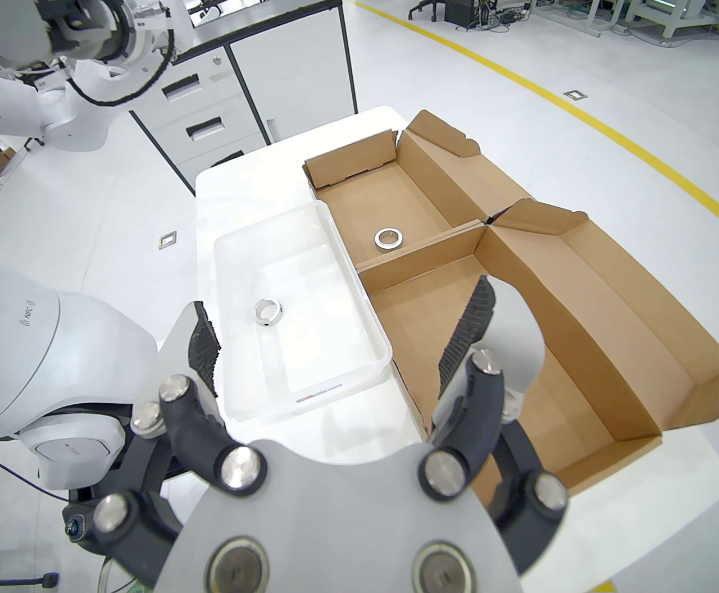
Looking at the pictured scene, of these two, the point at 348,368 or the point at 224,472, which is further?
the point at 348,368

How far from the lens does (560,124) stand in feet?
5.312

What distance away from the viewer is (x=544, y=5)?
2724mm

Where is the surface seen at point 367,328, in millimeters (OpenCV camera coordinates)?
(29, 65, 410)

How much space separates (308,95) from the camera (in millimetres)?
952

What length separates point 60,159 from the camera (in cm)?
291.7

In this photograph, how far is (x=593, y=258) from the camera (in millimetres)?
446

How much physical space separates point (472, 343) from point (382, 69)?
3247 millimetres

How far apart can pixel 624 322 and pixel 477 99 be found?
2253 mm

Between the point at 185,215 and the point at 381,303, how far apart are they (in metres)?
1.776

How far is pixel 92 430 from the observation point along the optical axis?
390 mm

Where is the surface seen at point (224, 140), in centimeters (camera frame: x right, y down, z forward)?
(-45.0, -53.5, 98.2)

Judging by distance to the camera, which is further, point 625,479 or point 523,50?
point 523,50

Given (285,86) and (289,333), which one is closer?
(289,333)

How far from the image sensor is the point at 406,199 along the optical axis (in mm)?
550

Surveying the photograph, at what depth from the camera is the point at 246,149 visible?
3.385 feet

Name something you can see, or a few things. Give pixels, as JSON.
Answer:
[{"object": "plain ring", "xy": [388, 237]}]

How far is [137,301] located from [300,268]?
1400 millimetres
